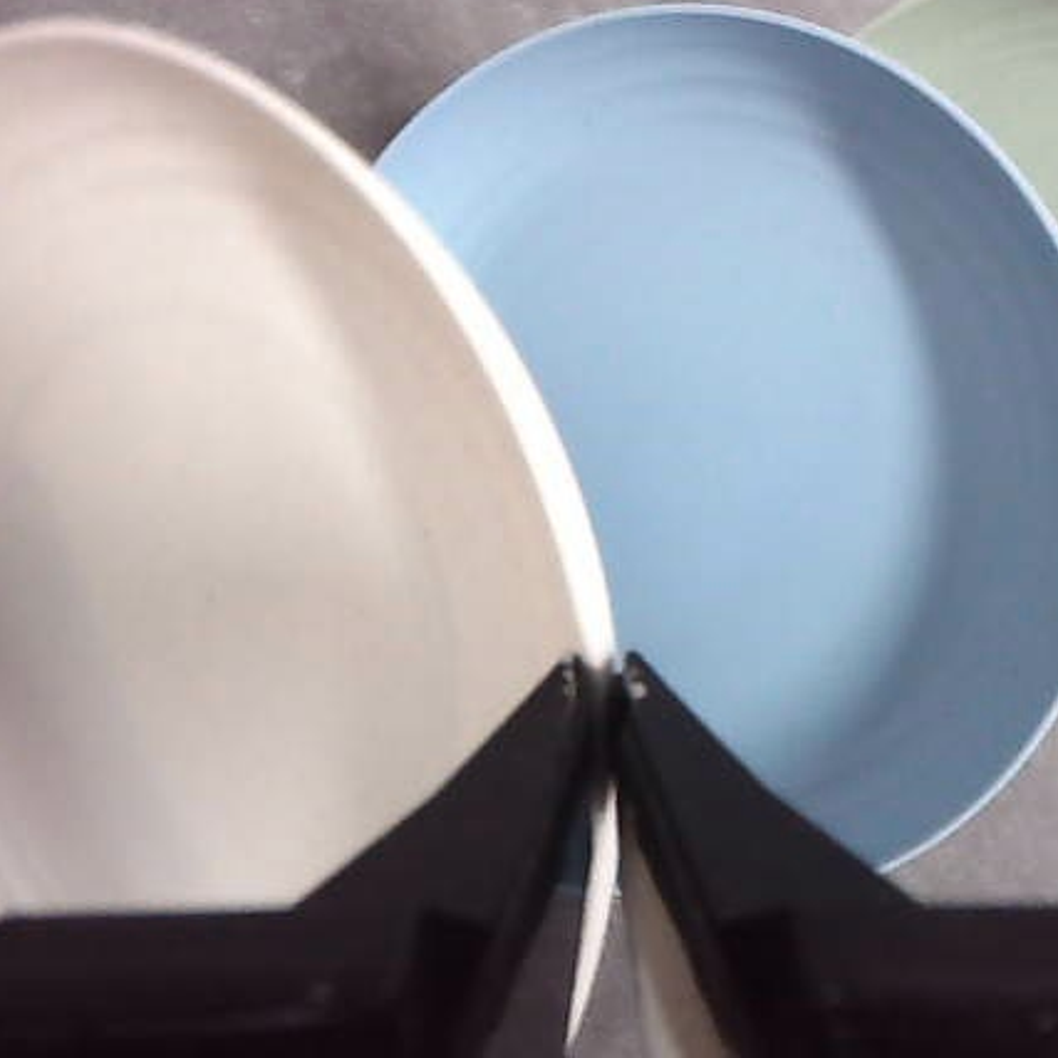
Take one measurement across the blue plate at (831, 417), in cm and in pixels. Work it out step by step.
Actual span ~ 18.0 cm
Edge pixels: (623, 13), (1012, 774)
Span in the image = sqrt((1012 - 623)**2 + (774 - 13)**2) = 855 px
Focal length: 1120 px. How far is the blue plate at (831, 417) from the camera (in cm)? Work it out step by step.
Depth = focal length * actual span / span in the image = 1120 * 18.0 / 855 = 23.6 cm
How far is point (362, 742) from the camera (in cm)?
17.4
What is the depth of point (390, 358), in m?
0.158
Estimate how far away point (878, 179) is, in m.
0.245
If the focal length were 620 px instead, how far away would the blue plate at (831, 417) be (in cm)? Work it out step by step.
Depth = focal length * actual span / span in the image = 620 * 18.0 / 855 = 13.1 cm
